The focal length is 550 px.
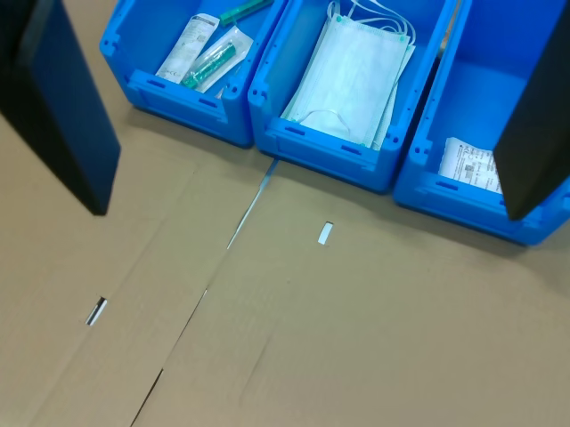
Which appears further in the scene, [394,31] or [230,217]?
[394,31]

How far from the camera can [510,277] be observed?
1.762 feet

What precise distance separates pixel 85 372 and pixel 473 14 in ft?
1.72

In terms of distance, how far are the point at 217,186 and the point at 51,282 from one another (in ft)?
0.60

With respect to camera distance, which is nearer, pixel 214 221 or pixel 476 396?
pixel 476 396

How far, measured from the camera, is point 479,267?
54.1 centimetres

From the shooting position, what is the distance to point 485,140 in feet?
1.98

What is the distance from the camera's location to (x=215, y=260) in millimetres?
534

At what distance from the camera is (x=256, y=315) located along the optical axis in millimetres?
506

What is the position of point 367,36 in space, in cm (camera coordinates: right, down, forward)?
(9.4, -20.7, 64.8)

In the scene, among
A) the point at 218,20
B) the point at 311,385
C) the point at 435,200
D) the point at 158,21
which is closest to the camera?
the point at 311,385

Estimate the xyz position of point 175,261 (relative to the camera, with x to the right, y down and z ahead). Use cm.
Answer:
(-10.9, 4.8, 53.1)

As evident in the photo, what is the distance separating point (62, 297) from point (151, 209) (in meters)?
0.12

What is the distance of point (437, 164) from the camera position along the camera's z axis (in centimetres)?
59.1

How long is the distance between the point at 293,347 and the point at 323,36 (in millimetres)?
365

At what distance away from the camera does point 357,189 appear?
586mm

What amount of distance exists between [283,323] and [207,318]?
0.227 ft

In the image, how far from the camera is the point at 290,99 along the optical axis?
61.8cm

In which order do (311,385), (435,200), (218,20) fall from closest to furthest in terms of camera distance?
(311,385)
(435,200)
(218,20)

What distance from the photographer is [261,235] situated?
0.55m

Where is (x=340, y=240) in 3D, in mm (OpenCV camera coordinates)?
(53, 29, 551)

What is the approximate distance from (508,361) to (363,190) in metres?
0.21

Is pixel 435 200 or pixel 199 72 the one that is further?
pixel 199 72
